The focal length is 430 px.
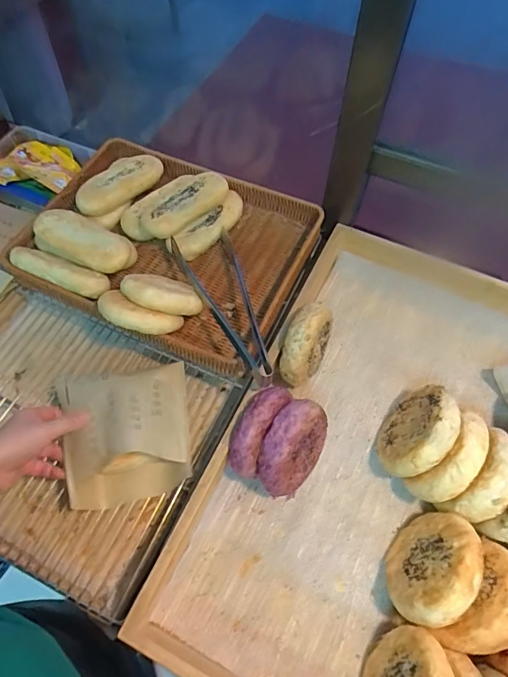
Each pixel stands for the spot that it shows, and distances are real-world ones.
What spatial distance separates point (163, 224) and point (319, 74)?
0.397m

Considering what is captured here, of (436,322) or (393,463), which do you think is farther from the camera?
(436,322)

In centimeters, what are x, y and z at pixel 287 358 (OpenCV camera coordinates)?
(4.3, 2.6, 55.4)

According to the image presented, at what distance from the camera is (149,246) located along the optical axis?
2.292 ft

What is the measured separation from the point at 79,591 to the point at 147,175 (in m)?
0.598

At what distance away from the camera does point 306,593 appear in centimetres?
50.1

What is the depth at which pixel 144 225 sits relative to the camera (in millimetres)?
661

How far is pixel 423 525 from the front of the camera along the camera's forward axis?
507 mm

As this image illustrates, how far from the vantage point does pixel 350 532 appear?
0.537 m

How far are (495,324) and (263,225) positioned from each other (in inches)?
15.77

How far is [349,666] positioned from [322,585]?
0.081 meters

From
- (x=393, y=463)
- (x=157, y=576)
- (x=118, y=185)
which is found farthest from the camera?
(x=118, y=185)

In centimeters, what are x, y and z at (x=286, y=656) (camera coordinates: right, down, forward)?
(3.6, 34.9, 47.4)

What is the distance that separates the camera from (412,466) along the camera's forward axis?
19.63 inches

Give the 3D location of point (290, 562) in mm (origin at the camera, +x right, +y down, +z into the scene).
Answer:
(43, 268, 517)

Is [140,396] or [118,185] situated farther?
[118,185]

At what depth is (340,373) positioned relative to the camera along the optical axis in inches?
25.26

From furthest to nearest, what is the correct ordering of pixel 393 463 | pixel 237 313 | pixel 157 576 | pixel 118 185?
1. pixel 118 185
2. pixel 237 313
3. pixel 393 463
4. pixel 157 576

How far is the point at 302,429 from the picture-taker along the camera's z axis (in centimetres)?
50.2

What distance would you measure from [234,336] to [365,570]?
0.322m

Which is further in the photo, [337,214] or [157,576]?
[337,214]

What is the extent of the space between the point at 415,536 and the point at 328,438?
155mm

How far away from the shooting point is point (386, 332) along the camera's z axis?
2.227ft
